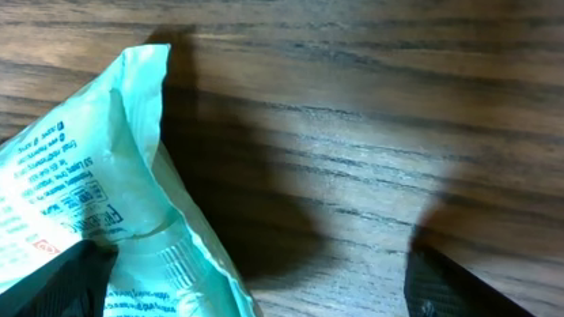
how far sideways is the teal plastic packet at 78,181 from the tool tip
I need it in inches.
left by 1.5
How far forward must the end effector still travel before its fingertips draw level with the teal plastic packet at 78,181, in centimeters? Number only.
0.7
